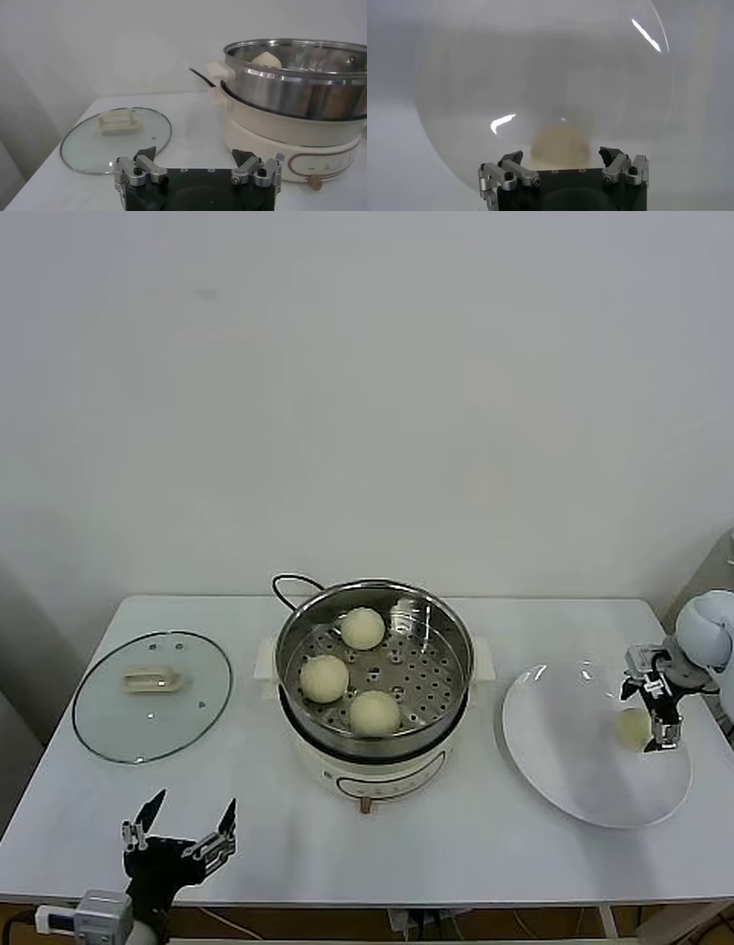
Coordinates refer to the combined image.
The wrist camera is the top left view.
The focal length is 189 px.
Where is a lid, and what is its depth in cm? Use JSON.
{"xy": [117, 137], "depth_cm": 48.1}
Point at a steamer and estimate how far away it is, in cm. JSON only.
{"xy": [298, 74], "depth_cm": 26.4}
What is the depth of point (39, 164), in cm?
84.6
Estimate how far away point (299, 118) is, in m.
0.284
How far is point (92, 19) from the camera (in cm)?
59.0
